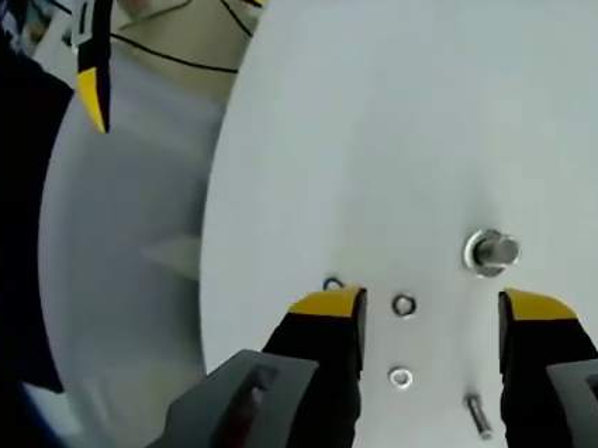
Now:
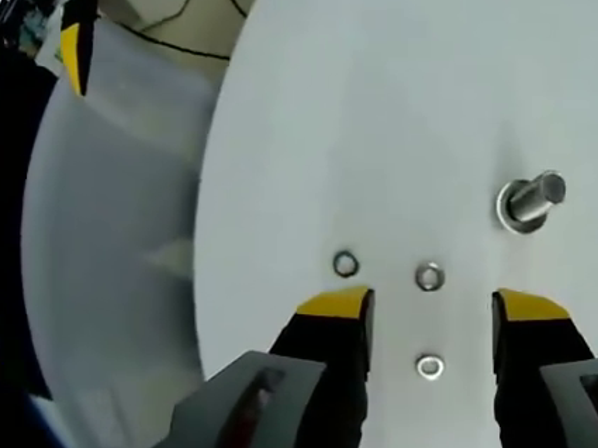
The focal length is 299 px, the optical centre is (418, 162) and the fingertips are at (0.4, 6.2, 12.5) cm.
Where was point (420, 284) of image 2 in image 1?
[395, 309]
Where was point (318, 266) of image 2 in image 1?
[310, 285]
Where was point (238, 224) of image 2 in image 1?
[241, 241]
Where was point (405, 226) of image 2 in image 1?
[386, 258]
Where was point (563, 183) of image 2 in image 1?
[517, 247]
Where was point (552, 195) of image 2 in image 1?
[506, 256]
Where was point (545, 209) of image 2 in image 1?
[501, 265]
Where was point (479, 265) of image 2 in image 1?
[447, 299]
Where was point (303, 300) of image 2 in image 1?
[295, 301]
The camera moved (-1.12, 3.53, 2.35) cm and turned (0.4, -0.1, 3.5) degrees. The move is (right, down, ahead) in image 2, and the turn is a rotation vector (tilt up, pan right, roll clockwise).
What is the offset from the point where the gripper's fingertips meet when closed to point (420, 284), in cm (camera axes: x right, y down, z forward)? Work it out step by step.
Same point in image 1: (395, 309)
Lens distortion: too large to triangulate
Depth ≈ 18.3 cm
Right of the camera ≈ 0.1 cm
Down from the camera ≈ 7.9 cm
Offset = (right, down, depth) - fingertips = (0.1, 7.9, 18.3) - (0.4, 6.2, 12.5) = (-0.3, 1.7, 5.8) cm
Would closing now pinch that exact spot? no
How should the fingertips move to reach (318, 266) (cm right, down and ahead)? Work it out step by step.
Same point in image 1: (310, 285)
Lens distortion: too large to triangulate
Depth ≈ 18.7 cm
Right of the camera ≈ -6.8 cm
Down from the camera ≈ 7.1 cm
Offset = (right, down, depth) - fingertips = (-6.8, 7.1, 18.7) - (0.4, 6.2, 12.5) = (-7.2, 0.9, 6.2) cm
Would closing now pinch that exact spot? no
